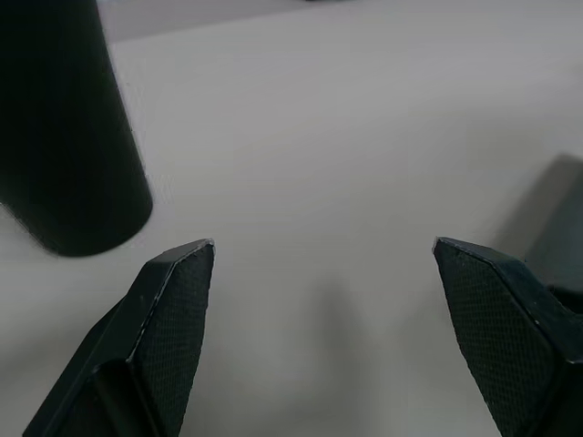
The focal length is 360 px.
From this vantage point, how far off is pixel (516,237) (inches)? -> Around 7.0 in.
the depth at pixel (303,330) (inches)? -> Roughly 5.6 in from the viewpoint.
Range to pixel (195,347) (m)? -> Depth: 0.082 m.
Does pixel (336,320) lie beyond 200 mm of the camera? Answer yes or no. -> no
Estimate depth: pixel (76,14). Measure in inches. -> Depth: 4.9 in.
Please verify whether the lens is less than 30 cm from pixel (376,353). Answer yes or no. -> yes
